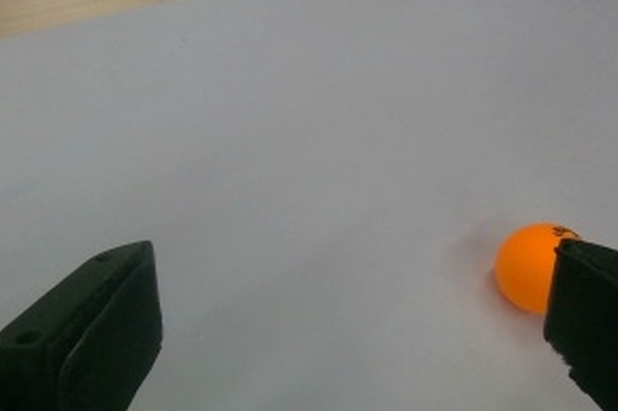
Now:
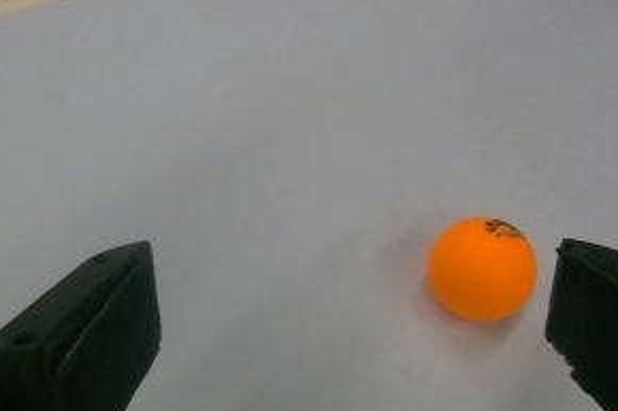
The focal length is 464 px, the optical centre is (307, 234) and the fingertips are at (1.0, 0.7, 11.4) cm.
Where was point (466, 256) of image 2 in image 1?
[533, 256]
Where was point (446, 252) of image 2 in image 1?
[514, 252]
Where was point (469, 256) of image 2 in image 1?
[537, 256]
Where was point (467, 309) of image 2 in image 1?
[530, 303]
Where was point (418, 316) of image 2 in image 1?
[479, 309]
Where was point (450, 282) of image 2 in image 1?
[517, 279]
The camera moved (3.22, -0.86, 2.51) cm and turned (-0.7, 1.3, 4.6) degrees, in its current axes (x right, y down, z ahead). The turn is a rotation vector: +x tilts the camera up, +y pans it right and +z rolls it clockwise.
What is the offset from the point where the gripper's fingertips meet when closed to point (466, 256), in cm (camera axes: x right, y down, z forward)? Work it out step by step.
Same point in image 1: (533, 256)
Lens distortion: small
Without the rotation = (533, 256) rotated by (0.7, -1.3, -4.6) degrees = (521, 233)
Shift in x = 521 - 466 = 55 px
Pixels from centre = 521 - 307 = 214 px
Depth = (focal length × move right - pixels from centre × move ahead) / shift = (464 × 3.22 - 214 × 2.51) / 55 = (1494.08 - 537.14) / 55 = 956.94 / 55 = 17.4 cm
Right of the camera = (x - centre x) × depth / focal length = (466 - 307) × 17.4 / 464 = 6.0 cm
Down from the camera = (y - centre y) × depth / focal length = (256 - 234) × 17.4 / 464 = 0.8 cm
Offset = (right, down, depth) - fingertips = (6.0, 0.8, 17.4) - (1.0, 0.7, 11.4) = (5.0, 0.1, 6.0) cm
Between the fingers? no
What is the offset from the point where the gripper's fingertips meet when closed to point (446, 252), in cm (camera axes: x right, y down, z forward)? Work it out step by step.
Same point in image 1: (514, 252)
Lens distortion: small
Without the rotation = (514, 252) rotated by (0.7, -1.3, -4.6) degrees = (502, 230)
Shift in x = 502 - 446 = 56 px
Pixels from centre = 502 - 307 = 195 px
Depth = (focal length × move right - pixels from centre × move ahead) / shift = (464 × 3.22 - 195 × 2.51) / 56 = (1494.08 - 489.45) / 56 = 1004.63 / 56 = 17.9 cm
Right of the camera = (x - centre x) × depth / focal length = (446 - 307) × 17.9 / 464 = 5.4 cm
Down from the camera = (y - centre y) × depth / focal length = (252 - 234) × 17.9 / 464 = 0.7 cm
Offset = (right, down, depth) - fingertips = (5.4, 0.7, 17.9) - (1.0, 0.7, 11.4) = (4.4, 0.0, 6.5) cm
Between the fingers? no
